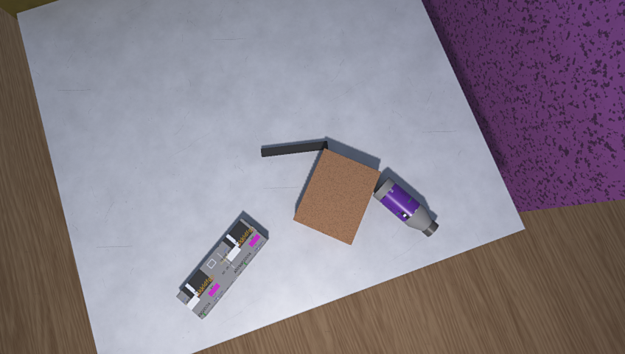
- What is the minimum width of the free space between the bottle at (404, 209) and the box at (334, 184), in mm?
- around 4 mm
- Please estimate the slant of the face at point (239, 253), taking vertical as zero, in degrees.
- around 90°
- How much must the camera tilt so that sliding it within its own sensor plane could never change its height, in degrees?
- around 10°
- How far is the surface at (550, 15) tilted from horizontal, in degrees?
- around 90°
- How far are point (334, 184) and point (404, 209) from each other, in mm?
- around 132 mm
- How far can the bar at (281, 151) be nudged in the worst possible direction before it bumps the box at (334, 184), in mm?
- around 7 mm
